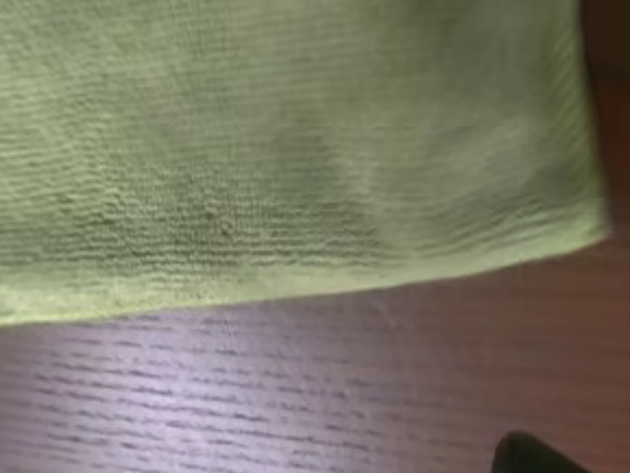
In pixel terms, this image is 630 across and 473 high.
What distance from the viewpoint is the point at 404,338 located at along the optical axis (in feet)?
0.483

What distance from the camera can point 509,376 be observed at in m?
0.146

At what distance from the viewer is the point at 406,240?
142 millimetres

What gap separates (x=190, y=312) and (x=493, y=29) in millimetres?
83

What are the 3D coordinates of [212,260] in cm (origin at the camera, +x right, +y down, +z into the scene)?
(-2.2, 0.5, 14.9)

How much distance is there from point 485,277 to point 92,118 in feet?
0.283

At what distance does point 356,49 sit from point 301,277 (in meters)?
0.047

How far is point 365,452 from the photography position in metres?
0.154

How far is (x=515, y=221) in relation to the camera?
0.453 feet

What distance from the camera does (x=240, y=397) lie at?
0.156 m

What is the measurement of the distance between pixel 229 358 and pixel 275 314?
0.015 meters

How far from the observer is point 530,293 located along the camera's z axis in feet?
0.463

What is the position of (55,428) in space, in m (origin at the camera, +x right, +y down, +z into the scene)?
(-0.063, 0.047, 0.166)

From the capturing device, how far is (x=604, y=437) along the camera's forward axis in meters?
0.146

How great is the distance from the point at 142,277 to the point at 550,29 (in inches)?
3.68

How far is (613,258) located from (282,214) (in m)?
0.063

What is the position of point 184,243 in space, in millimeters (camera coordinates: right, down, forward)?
(-28, 1, 149)

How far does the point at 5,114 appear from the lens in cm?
14.8
